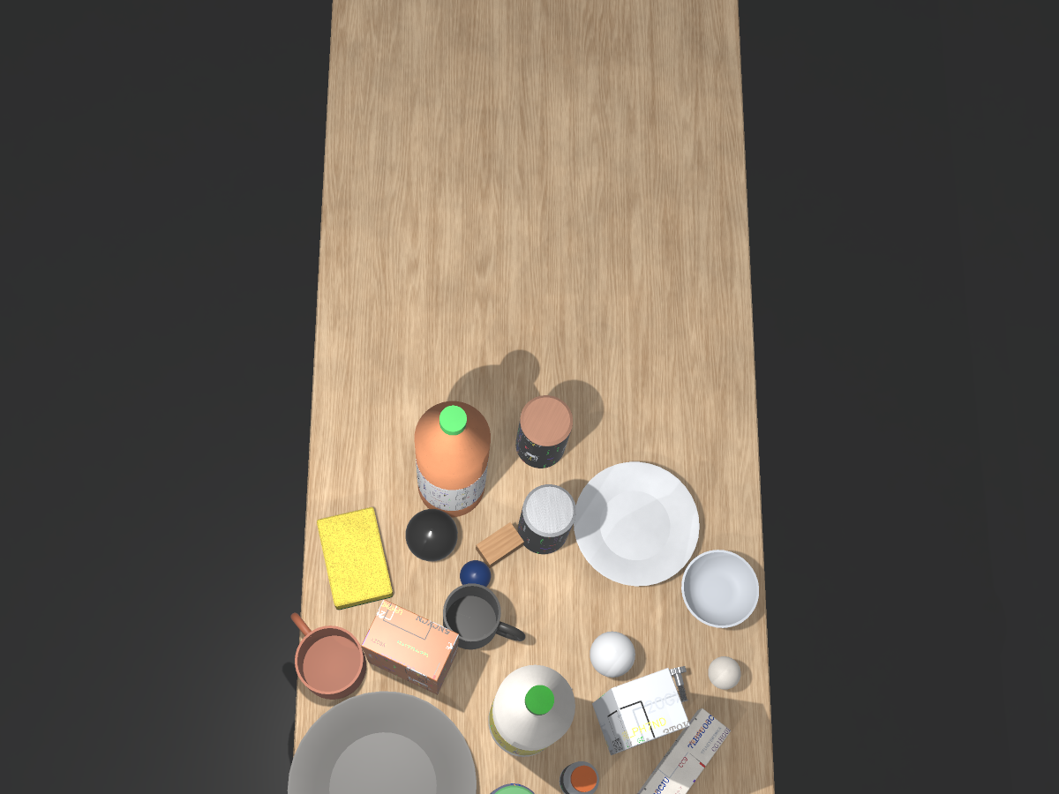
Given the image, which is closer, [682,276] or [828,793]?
[682,276]

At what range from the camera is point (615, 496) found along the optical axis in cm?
182.3

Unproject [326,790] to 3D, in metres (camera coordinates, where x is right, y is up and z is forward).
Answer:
(-0.248, -0.479, 1.692)

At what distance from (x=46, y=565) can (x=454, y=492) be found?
4.270 ft

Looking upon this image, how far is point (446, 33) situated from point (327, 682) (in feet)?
3.078

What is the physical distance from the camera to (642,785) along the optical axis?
171.9cm

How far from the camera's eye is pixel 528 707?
1436 millimetres

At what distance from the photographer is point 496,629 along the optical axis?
1706mm

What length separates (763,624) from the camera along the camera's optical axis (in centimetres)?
178.9

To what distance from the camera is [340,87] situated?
77.89 inches

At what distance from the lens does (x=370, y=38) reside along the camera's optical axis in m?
2.005

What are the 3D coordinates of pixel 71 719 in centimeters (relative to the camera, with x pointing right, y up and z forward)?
(-84.9, -59.7, 257.0)

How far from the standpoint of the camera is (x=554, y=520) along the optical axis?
66.46 inches

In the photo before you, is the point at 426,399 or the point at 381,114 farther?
the point at 381,114

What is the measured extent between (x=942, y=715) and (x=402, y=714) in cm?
136.2

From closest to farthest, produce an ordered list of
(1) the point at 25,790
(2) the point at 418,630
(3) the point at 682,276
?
(2) the point at 418,630, (3) the point at 682,276, (1) the point at 25,790

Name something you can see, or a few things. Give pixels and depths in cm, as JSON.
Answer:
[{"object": "ball", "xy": [612, 654], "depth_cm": 171.0}, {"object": "sponge", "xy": [354, 558], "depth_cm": 174.7}]

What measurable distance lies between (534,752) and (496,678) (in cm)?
13.4
